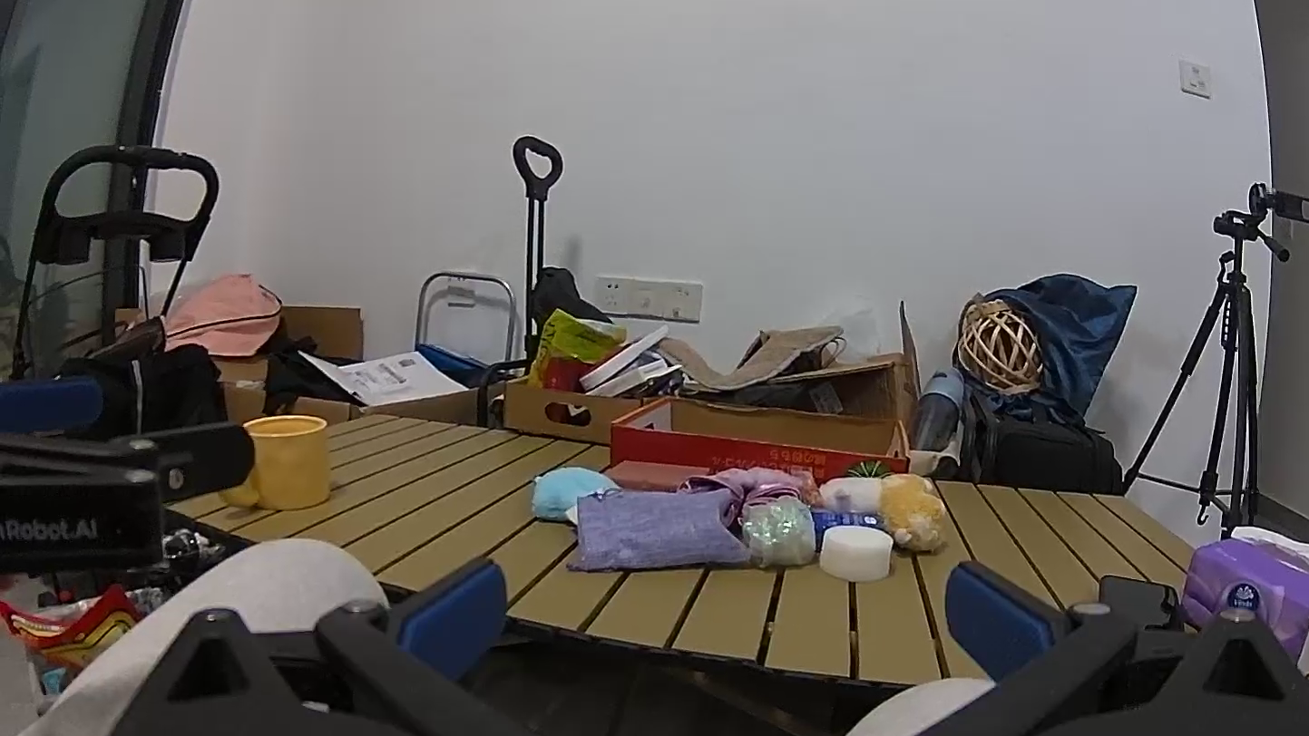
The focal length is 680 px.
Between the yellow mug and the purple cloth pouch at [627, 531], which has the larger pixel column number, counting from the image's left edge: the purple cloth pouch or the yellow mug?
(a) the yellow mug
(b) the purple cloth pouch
b
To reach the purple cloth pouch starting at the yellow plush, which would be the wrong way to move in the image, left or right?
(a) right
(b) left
a
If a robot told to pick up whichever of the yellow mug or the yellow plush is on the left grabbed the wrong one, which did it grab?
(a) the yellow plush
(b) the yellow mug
a
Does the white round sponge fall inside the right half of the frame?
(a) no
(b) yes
b
